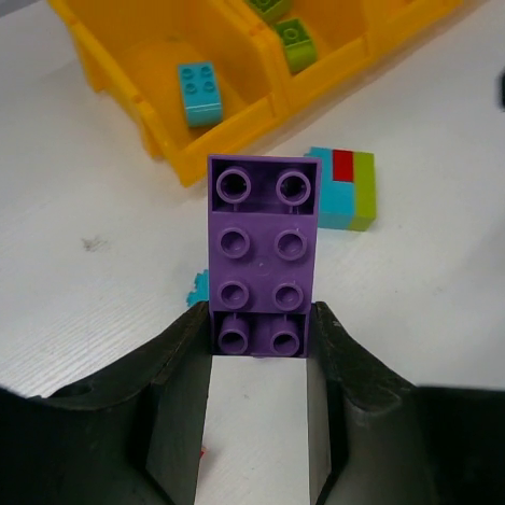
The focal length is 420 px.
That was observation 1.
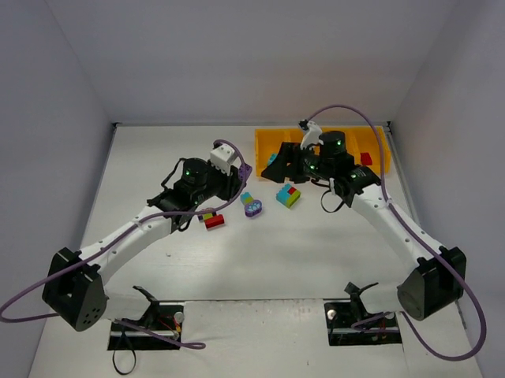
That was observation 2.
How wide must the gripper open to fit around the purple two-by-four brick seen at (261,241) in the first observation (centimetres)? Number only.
3
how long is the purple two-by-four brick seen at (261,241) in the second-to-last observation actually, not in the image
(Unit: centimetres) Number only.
6
